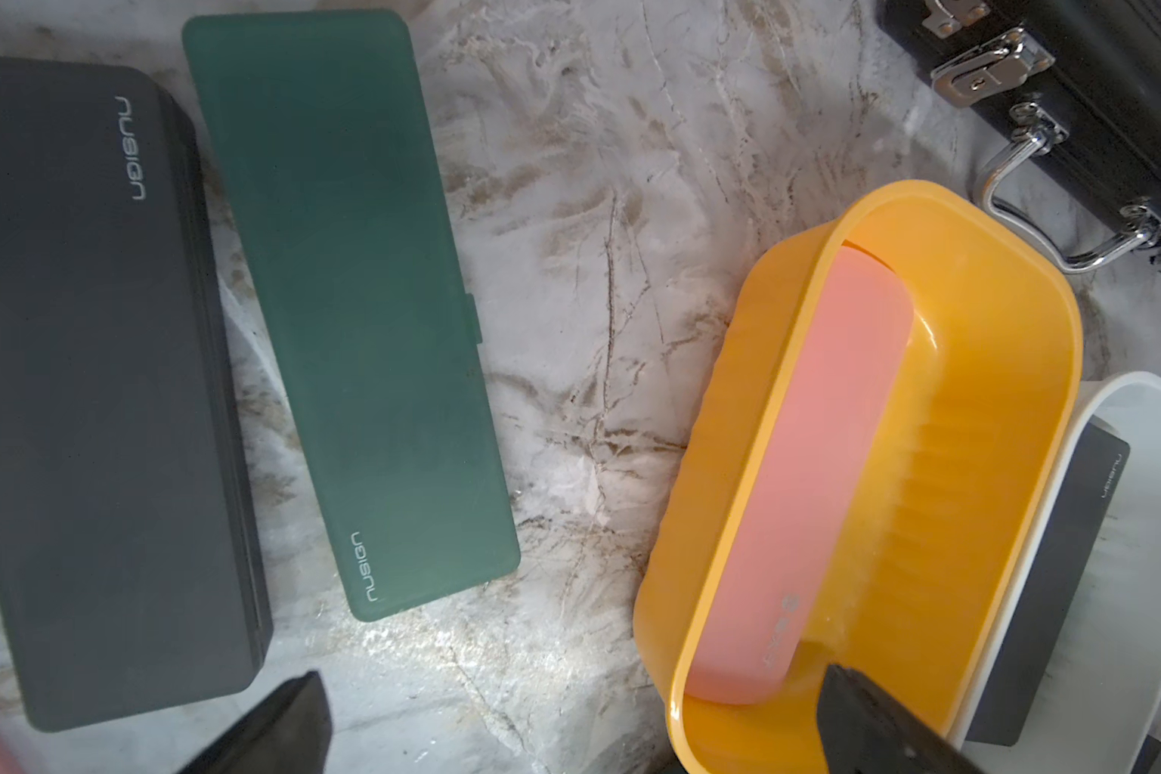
the loose black case at (69, 379) to the loose green case at (352, 317) straight line ... 3.3 inches
the loose green case at (352, 317) aperture needed ... 2.6 inches
distance from camera to the loose green case at (352, 317) ... 7.0 inches
